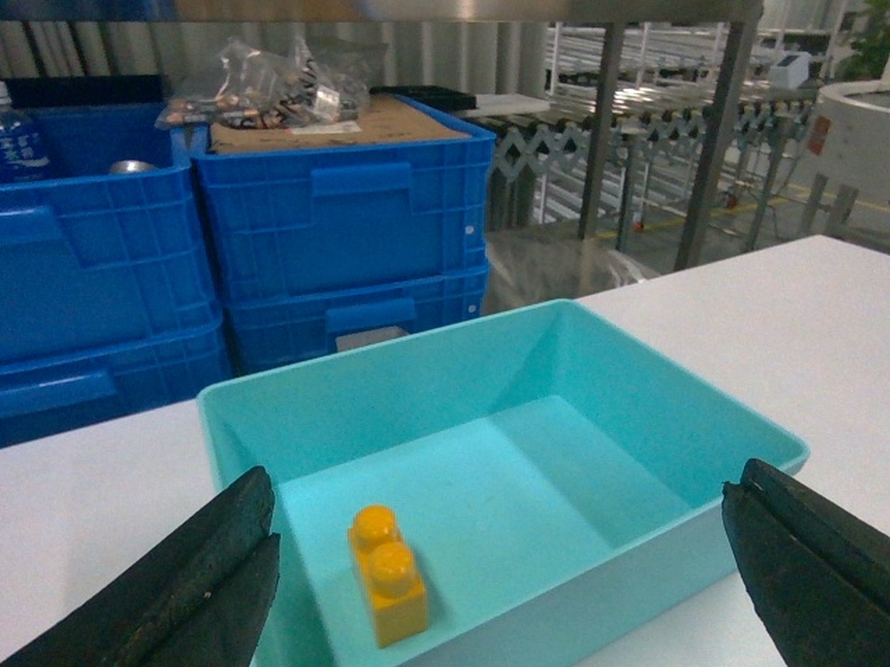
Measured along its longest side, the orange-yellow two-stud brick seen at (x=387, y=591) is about 3 in.
